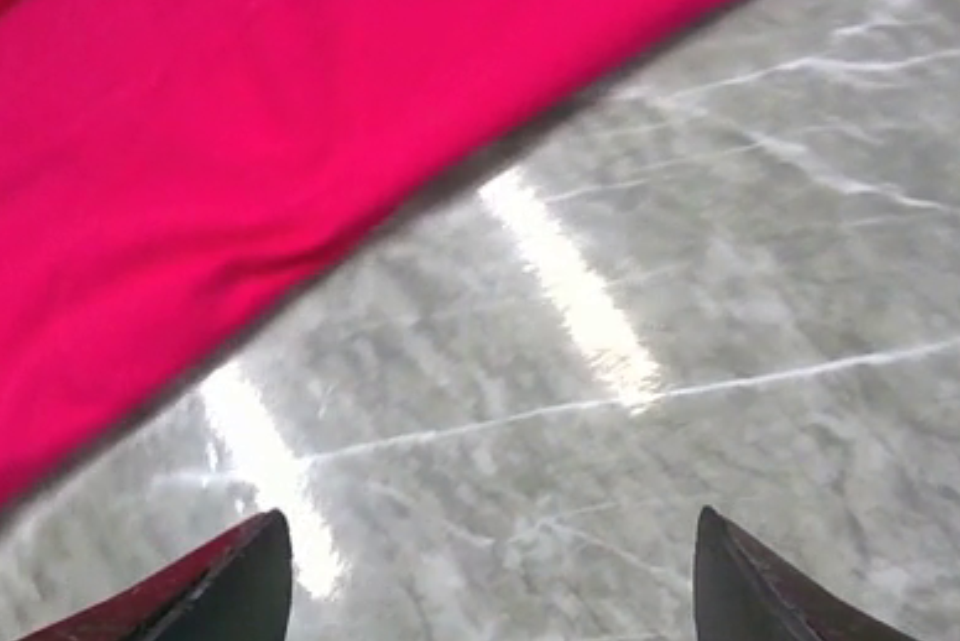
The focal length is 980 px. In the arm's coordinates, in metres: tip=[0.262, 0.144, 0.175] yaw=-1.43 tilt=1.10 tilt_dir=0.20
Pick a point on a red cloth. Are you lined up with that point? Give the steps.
Red cloth: pixel (65, 95)
Spot straight below the gripper: (573, 589)
Gap right in the image: about -0.188 m
Gap up in the image: about 0.182 m
Image right, in the arm's axes = (cos(yaw), sin(yaw)) = (cos(-1.43), sin(-1.43)) = (0.140, -0.990)
Image up, in the arm's axes = (-sin(yaw), cos(yaw)) = (0.990, 0.140)
Move = gap right * image right + gap up * image up = -0.188 * (0.140, -0.990) + 0.182 * (0.990, 0.140) = (0.154, 0.212) m
New position = tip + move = (0.262, 0.144) + (0.154, 0.212) = (0.416, 0.356) m
Length of the move = sqrt(0.154^2 + 0.212^2) = 0.262 m
Lined up (within 0.02 m)? 0.262 >= 0.02, so no
